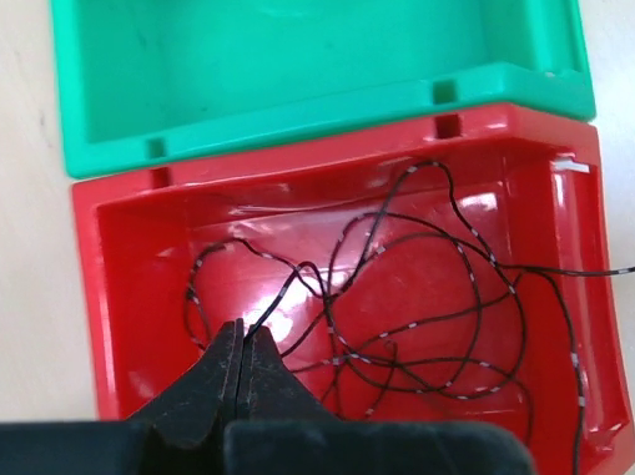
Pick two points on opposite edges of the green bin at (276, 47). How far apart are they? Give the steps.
Actual size ≈ 18.1 cm
Edge pixels: (58, 76), (581, 30)
Size in the image = √((581 - 58)² + (76 - 30)²) = 525 px
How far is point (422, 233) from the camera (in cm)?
21.1
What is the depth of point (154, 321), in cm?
19.0
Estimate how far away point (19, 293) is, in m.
0.27
